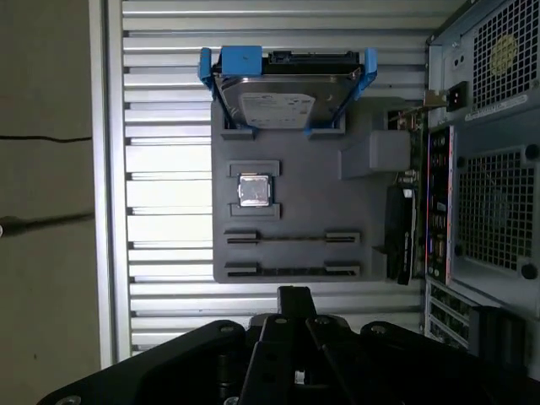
Operator: Looking at this photo, what's the depth of the small square processor chip @ (255, 191)? No need to be exact.
Robot: In this image, the depth of the small square processor chip @ (255, 191) is roughly 14 in.
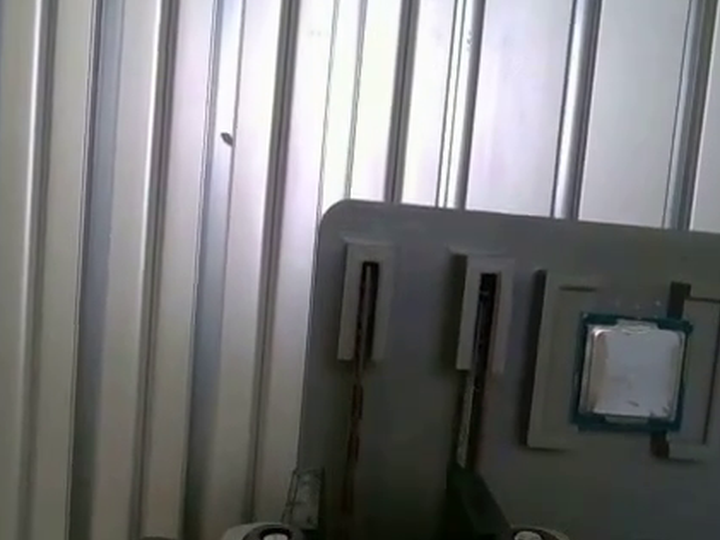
Operator: Looking at this photo, what's the depth of the tray @ (406, 246)? No need to be exact.
Robot: In this image, the depth of the tray @ (406, 246) is roughly 9 in.
